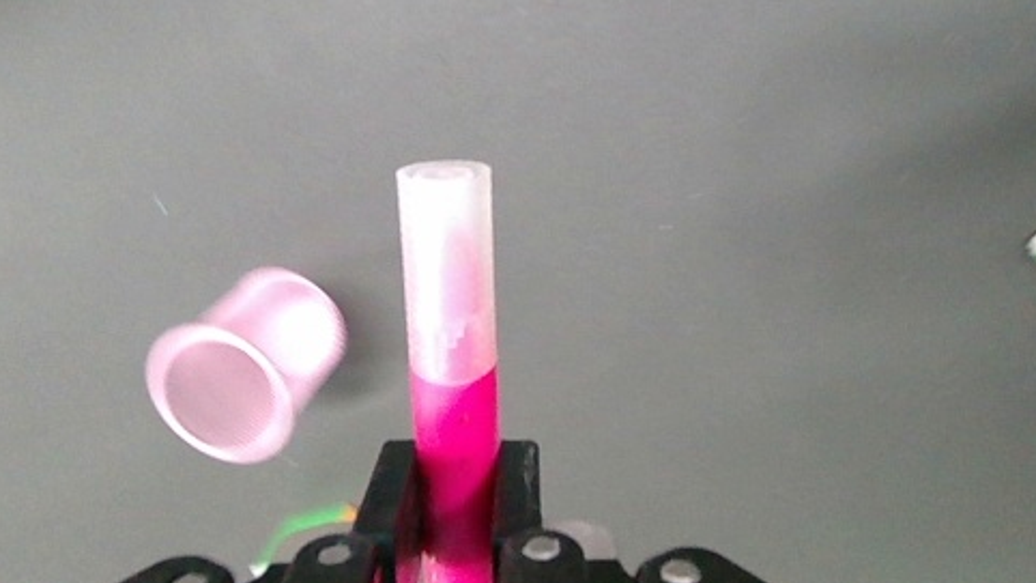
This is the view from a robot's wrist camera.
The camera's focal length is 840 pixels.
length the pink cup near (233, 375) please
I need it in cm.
I make the pink cup near (233, 375) about 12.6 cm.
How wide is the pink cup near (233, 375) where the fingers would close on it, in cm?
Just about 8.8 cm.
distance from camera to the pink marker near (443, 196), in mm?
Maybe 137 mm.
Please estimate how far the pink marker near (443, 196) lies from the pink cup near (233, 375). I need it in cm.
The distance is about 48.0 cm.
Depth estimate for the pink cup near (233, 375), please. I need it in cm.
Approximately 56.8 cm.
